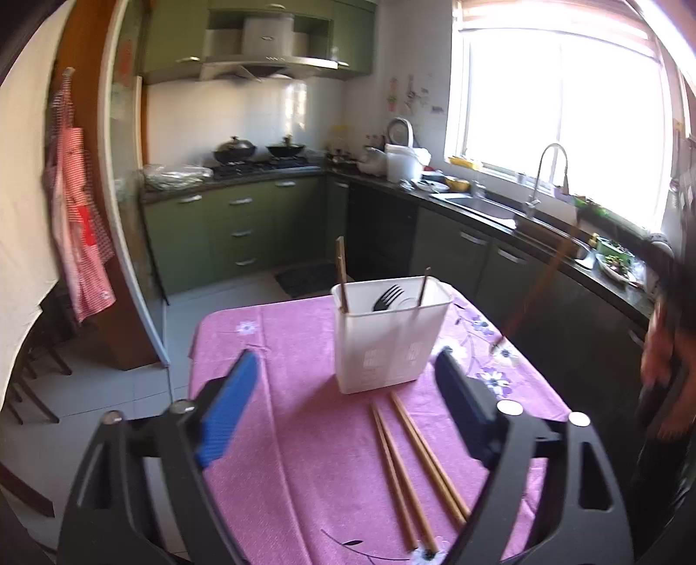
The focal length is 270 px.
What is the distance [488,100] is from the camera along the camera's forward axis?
124.0cm

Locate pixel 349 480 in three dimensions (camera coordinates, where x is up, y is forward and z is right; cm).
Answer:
(-23.4, 25.8, 0.5)

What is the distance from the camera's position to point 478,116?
1355mm

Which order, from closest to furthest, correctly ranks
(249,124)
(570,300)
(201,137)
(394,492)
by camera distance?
(394,492), (570,300), (201,137), (249,124)

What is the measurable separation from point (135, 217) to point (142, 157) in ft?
2.401

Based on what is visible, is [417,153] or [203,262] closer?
[417,153]

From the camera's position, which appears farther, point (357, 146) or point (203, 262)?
point (357, 146)

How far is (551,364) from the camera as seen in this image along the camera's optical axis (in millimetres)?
757

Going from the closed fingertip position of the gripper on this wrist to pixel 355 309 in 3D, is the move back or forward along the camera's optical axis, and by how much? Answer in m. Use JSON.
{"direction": "forward", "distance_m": 0.220}

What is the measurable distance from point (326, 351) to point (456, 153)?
171.4cm

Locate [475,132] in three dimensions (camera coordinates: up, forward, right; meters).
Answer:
(1.023, 1.425, 0.873)

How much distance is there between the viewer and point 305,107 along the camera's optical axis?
1.961 meters

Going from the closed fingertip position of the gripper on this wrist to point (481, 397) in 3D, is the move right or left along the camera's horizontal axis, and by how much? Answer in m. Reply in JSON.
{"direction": "right", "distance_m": 0.047}

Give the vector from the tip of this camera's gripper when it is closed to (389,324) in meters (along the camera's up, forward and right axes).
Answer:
(-0.010, 0.172, 0.052)

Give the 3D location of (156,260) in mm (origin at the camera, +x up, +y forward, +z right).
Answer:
(161, 1438, -1241)

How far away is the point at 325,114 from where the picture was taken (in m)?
2.088

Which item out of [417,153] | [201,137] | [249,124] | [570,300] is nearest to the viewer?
[570,300]

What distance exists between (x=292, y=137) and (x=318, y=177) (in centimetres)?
62.6

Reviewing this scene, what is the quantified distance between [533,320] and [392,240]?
84.0 centimetres

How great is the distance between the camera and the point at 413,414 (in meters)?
0.342

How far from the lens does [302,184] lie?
5.761 feet

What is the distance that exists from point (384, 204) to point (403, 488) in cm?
133.2

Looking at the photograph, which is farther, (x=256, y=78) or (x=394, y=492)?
(x=256, y=78)

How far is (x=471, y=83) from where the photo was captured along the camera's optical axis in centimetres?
127.2

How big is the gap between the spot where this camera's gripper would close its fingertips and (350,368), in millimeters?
217

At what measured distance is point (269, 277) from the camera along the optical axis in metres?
2.016

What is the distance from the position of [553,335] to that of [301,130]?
2318 mm
